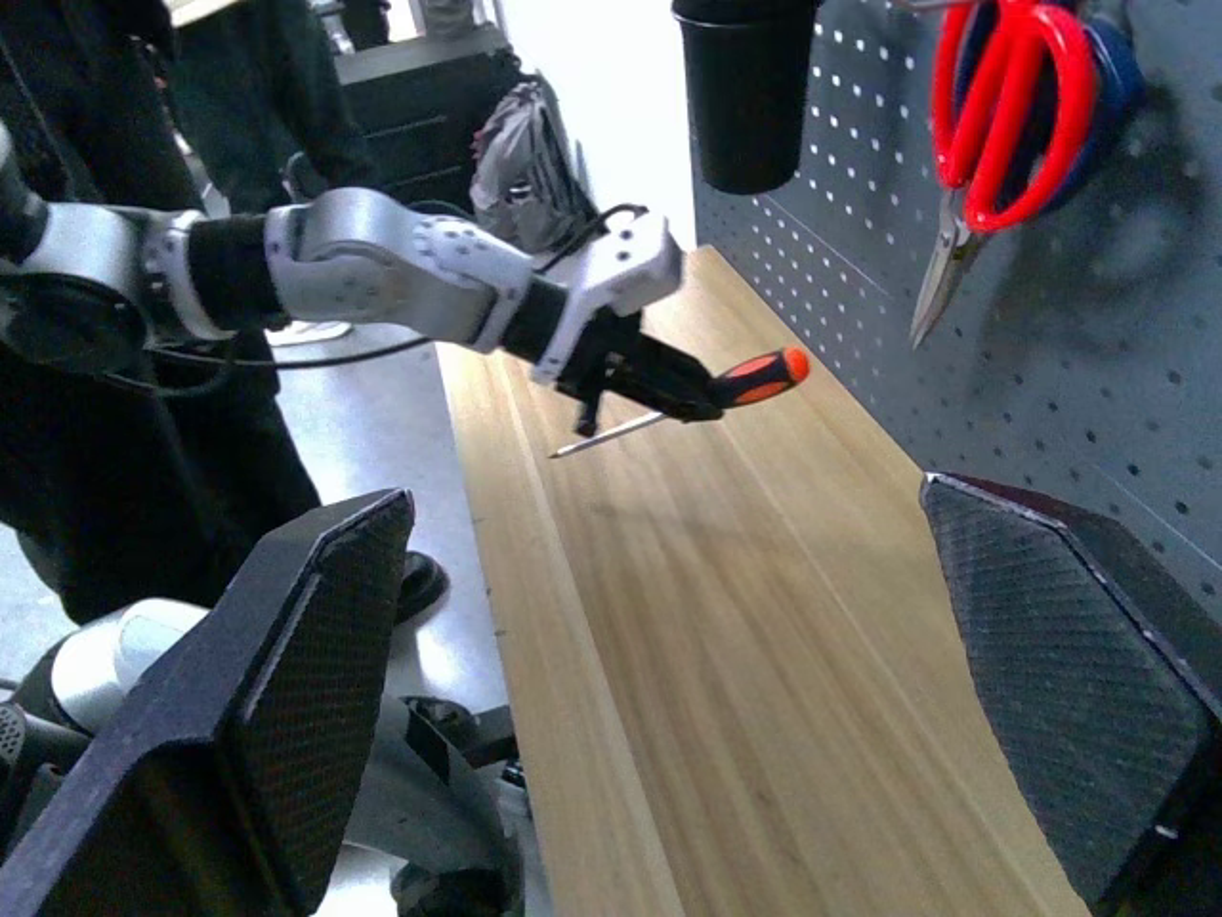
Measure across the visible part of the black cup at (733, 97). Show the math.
Real span ≈ 6.3 cm
Opposite edges: (688, 97), (804, 97)
Apparent span = 804 - 688 = 116 px
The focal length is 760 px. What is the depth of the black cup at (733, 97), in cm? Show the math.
Distance from the camera = focal length · real span / apparent span = 760 · 6.3 / 116 = 41.3 cm
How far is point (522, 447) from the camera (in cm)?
57.0
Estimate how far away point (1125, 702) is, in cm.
6.5
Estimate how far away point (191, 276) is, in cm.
35.5
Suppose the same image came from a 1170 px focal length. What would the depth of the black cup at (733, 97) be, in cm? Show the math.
Distance from the camera = focal length · real span / apparent span = 1170 · 6.3 / 116 = 63.5 cm
